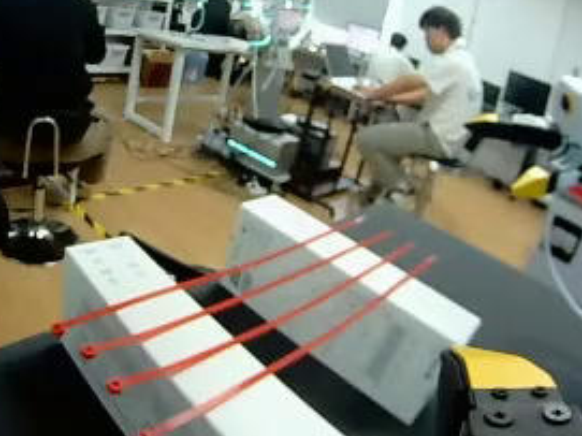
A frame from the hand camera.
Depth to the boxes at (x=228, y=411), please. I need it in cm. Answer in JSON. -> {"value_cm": 24.7}
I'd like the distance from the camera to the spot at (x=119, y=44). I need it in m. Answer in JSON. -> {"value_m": 4.461}
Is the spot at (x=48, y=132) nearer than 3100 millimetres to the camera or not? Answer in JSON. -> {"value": true}
